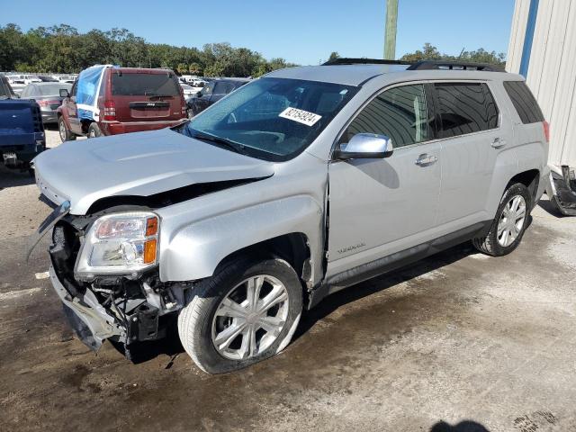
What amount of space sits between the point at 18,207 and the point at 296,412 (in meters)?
5.67

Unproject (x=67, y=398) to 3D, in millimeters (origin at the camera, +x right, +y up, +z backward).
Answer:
(-1282, -1062, -2828)

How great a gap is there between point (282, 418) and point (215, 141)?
191 cm

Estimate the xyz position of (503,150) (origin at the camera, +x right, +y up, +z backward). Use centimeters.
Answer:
(199, 60, -448)

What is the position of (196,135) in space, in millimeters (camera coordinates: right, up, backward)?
(-703, 620, -3736)

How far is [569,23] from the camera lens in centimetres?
821

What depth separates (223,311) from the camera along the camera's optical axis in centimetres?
284

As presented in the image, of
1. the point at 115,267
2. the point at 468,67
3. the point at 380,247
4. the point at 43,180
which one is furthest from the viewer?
the point at 468,67

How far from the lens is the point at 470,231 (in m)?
4.43

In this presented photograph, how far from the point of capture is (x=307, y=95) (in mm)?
3631

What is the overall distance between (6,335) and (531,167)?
4872mm

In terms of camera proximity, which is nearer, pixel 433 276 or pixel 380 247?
pixel 380 247

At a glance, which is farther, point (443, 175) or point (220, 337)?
point (443, 175)

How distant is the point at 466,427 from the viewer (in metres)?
2.65

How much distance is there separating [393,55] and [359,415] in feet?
22.3

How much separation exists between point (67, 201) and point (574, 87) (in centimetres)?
862

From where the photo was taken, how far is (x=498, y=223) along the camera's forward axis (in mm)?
4949

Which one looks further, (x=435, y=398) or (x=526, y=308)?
(x=526, y=308)

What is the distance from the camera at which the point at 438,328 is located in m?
3.70

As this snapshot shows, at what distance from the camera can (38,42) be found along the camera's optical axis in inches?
2985

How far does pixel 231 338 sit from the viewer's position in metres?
2.94

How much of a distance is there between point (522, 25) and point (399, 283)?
23.1ft

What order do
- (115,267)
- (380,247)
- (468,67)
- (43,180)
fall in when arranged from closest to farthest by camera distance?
(115,267)
(43,180)
(380,247)
(468,67)
